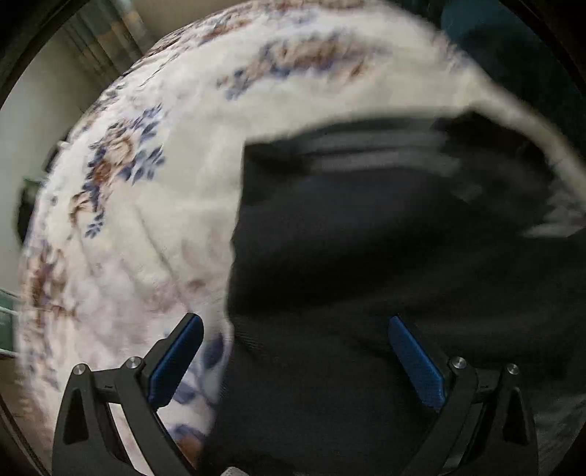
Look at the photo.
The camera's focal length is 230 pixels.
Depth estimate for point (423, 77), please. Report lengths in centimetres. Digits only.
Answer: 18.7
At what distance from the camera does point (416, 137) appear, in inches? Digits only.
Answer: 5.8
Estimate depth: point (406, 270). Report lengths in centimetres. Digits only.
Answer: 11.3
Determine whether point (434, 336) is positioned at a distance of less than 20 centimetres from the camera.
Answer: yep
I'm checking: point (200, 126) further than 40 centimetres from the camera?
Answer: nope
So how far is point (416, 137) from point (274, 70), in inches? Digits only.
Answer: 8.0
